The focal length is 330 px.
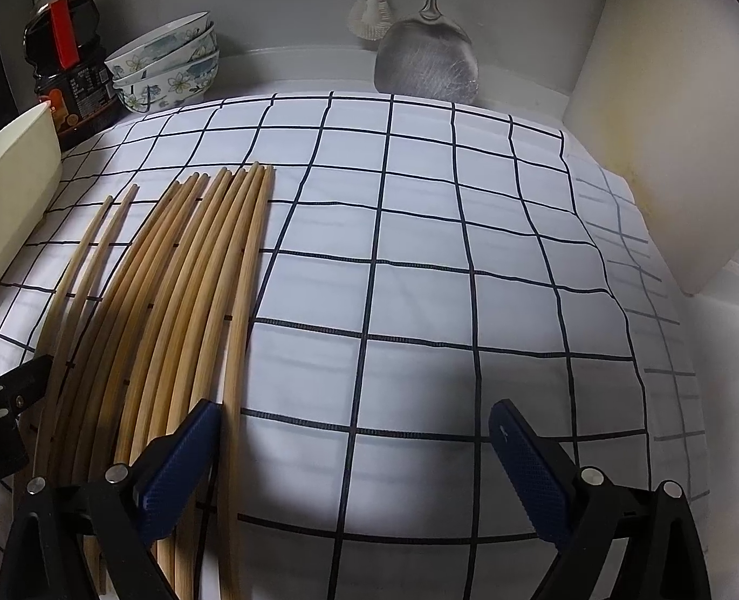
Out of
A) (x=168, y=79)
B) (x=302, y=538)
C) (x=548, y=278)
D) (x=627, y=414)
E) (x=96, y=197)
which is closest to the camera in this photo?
(x=302, y=538)

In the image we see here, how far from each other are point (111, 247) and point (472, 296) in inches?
8.00

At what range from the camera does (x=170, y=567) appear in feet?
0.23

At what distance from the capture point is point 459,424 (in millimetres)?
116

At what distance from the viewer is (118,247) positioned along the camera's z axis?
15.3 centimetres

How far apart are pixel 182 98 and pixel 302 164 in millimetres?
177

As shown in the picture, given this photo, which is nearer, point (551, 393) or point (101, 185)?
point (551, 393)

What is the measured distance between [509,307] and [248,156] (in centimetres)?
18.9

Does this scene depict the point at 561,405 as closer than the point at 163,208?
Yes

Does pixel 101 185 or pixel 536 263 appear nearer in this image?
pixel 536 263

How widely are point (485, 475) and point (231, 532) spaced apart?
92mm

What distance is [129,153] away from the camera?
0.678 ft

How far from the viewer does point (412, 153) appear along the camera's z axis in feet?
0.69

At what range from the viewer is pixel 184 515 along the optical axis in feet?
0.27

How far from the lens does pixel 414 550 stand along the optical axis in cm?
8.8

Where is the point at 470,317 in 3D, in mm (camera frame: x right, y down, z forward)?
(44, 7, 142)

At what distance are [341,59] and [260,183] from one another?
0.755ft

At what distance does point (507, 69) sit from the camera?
295 mm

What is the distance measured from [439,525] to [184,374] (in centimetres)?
11.0

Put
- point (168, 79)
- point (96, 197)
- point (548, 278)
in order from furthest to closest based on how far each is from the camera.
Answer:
point (168, 79) > point (96, 197) > point (548, 278)

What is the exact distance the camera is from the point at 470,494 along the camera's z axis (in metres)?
0.10

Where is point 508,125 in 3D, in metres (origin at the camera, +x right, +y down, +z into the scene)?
(0.109, -0.137, 0.219)

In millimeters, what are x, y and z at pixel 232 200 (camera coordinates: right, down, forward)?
(-79, -58, 175)
